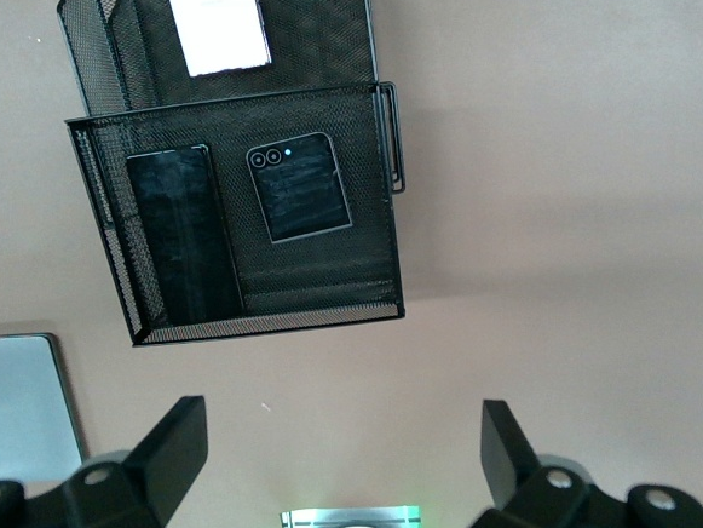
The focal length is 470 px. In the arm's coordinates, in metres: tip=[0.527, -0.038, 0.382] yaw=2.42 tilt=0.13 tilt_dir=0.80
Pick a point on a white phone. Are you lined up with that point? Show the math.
White phone: at (220, 16)
Spot straight below the gripper: (368, 212)
Gap right in the image ≈ -0.125 m
Gap up in the image ≈ 0.191 m
Image right, in the arm's axes = (cos(yaw), sin(yaw)) = (cos(2.42), sin(2.42)) = (-0.751, 0.661)
Image up, in the arm's axes = (-sin(yaw), cos(yaw)) = (-0.661, -0.751)
Move = gap right · image right + gap up · image up = -0.125 · (-0.751, 0.661) + 0.191 · (-0.661, -0.751) = (-0.032, -0.226) m
Target = tip + move = (0.527, -0.038) + (-0.032, -0.226) = (0.495, -0.264) m
Distance to move = √((-0.032)² + (-0.226)²) = 0.228 m
Lined up (within 0.02 m)? 0.228 ≥ 0.02, so no
